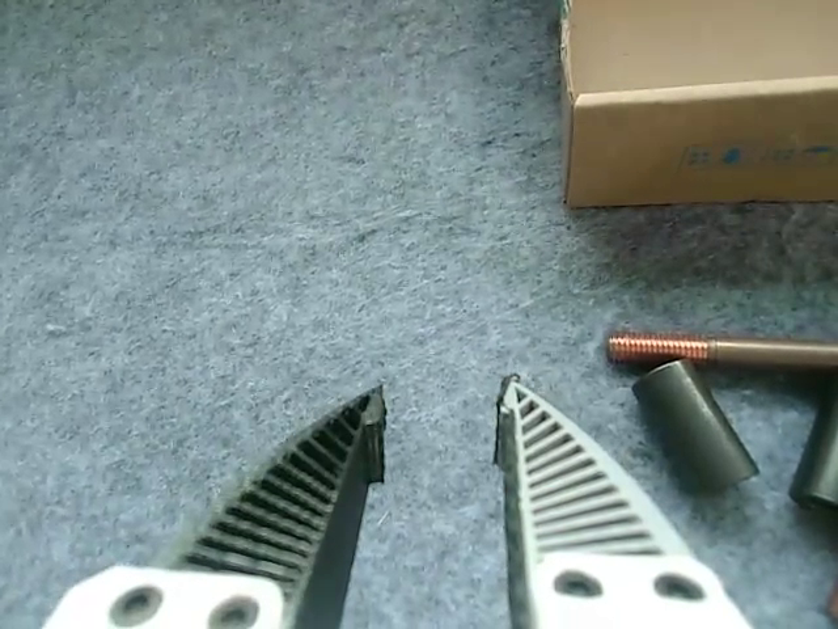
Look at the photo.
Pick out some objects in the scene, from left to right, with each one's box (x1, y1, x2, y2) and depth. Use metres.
- cardboard box: [560, 0, 838, 207], 0.151 m
- copper threaded rod: [608, 332, 838, 368], 0.175 m
- dark grey cylinder: [632, 360, 758, 491], 0.154 m
- dark grey cylinder: [790, 380, 838, 508], 0.146 m

